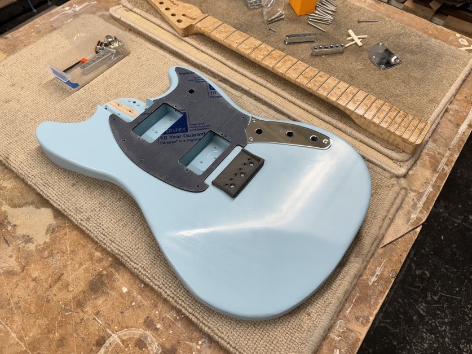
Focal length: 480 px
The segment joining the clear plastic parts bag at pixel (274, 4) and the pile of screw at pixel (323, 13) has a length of 99 mm.
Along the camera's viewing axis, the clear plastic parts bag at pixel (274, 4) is 957 mm out.
